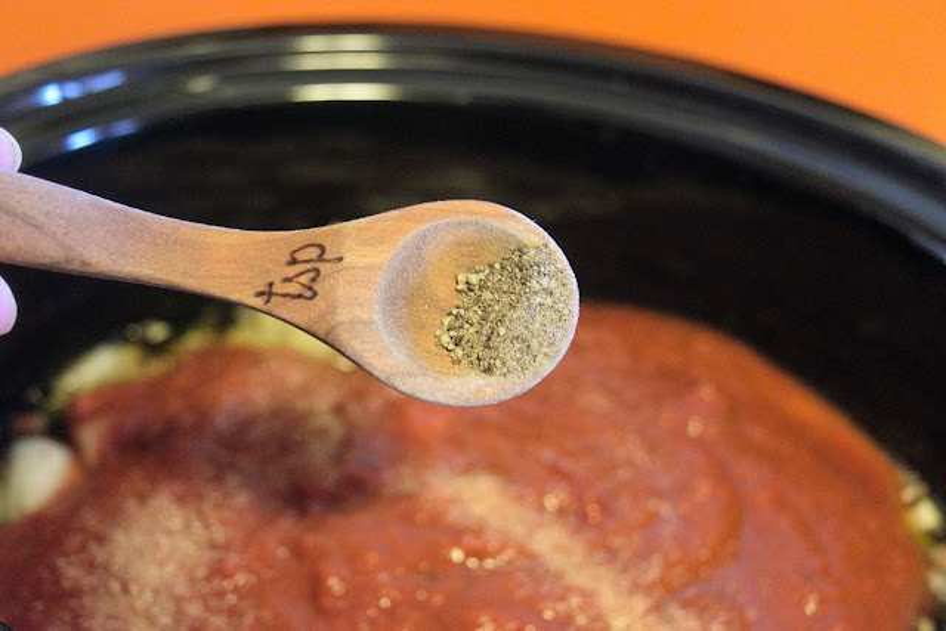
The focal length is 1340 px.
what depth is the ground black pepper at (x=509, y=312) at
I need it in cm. Approximately 20.0 centimeters
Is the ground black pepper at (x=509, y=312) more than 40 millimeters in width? No
